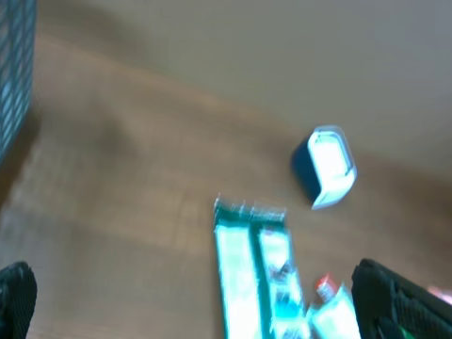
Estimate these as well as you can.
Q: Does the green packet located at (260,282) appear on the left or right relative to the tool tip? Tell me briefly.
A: My answer: right.
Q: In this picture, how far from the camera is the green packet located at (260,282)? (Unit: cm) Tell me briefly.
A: Estimated at 43.2 cm.
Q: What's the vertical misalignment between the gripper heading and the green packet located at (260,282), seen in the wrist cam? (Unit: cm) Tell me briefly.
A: Go 26.0 cm down.
